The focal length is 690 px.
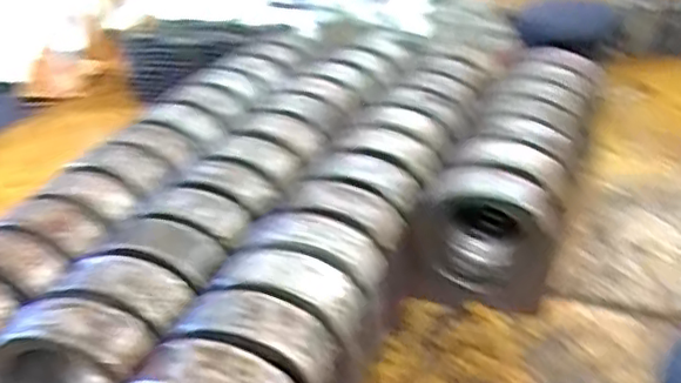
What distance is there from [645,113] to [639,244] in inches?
23.74

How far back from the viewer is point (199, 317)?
942 mm

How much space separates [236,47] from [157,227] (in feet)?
2.462

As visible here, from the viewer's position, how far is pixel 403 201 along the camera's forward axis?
1.194 m

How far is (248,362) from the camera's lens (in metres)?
0.846

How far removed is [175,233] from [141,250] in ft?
0.211

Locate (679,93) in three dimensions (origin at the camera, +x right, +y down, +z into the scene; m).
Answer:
(0.906, -0.262, 1.851)

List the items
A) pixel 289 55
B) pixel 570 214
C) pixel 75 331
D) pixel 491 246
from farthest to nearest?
pixel 289 55
pixel 570 214
pixel 491 246
pixel 75 331

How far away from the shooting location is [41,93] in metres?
1.987

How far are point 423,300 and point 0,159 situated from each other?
3.563 ft

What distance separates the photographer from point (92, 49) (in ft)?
6.359

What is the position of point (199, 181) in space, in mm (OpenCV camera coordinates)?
(-246, -17, 1204)

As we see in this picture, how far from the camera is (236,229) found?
1.122 m

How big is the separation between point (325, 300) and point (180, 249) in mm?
273

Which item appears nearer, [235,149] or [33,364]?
[33,364]

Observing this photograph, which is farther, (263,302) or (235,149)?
(235,149)

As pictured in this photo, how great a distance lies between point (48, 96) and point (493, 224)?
1.381 m

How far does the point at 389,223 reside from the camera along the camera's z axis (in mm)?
1124

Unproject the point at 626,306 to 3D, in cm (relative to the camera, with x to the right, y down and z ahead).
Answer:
(47.9, 19.2, 116.0)

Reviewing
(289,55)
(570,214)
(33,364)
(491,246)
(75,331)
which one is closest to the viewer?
(75,331)

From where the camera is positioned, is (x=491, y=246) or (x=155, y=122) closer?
(x=491, y=246)

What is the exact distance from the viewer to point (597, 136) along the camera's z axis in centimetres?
163.2

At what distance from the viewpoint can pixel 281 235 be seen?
1021mm
